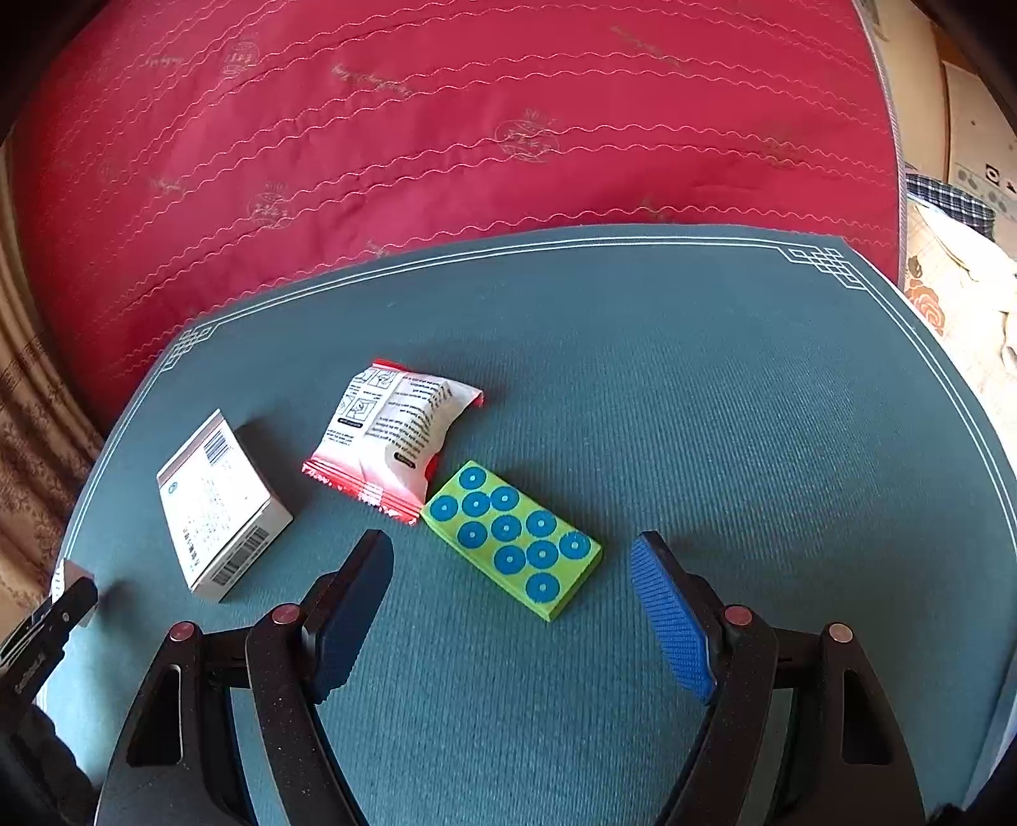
Q: The green dotted box — how wide is it in reality?
A: 3cm
Q: How far is the green dotted box from where the picture was taken?
A: 12cm
Q: Guess how far the packet near column 382, row 440 is from the lens.
A: 15cm
